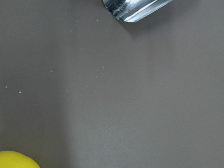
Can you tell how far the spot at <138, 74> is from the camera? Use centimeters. about 33.1 centimeters
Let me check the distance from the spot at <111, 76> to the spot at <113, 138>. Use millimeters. about 89 millimeters
